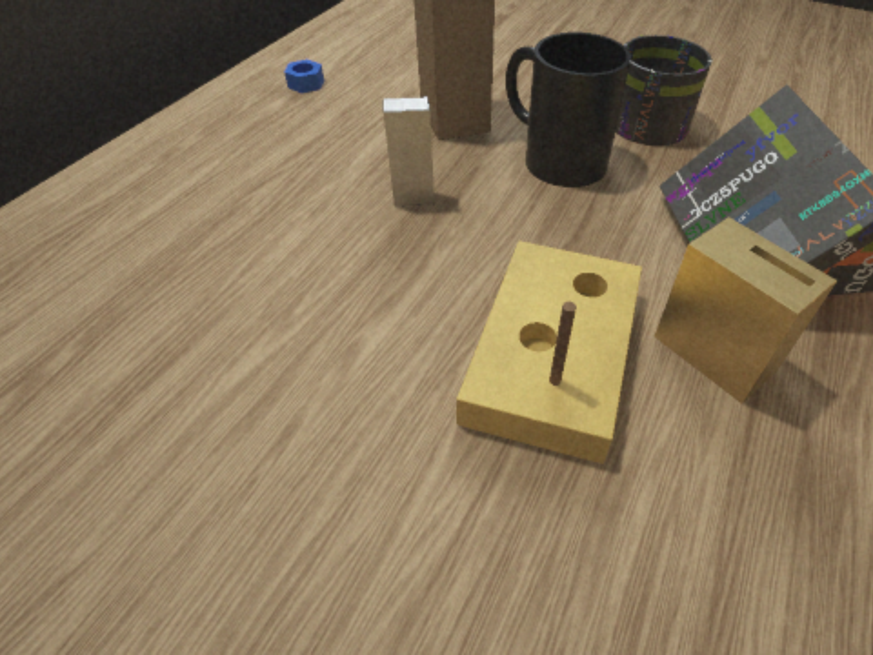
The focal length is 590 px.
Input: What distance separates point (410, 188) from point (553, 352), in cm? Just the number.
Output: 19.2
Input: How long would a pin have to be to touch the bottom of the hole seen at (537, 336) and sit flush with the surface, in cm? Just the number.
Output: 1.5
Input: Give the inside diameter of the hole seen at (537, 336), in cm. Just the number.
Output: 2.2
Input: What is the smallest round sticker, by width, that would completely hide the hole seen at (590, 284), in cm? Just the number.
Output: 2.2
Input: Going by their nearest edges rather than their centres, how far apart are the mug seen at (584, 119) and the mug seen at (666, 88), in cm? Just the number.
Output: 3.2
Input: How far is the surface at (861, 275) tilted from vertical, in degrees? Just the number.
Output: 0
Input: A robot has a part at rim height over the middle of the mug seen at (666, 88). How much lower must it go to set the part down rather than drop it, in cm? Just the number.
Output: 5.8
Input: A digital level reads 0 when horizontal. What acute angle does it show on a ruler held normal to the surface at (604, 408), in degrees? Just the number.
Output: 90
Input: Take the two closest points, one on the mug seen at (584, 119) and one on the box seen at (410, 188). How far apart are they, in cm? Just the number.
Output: 8.5
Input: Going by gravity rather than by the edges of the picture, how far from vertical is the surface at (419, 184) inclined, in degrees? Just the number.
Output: 0
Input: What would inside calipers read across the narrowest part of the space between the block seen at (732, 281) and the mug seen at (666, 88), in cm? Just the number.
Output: 19.9
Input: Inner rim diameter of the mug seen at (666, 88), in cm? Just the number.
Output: 7.1
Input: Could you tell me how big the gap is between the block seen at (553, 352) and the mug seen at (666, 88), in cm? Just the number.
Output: 19.0
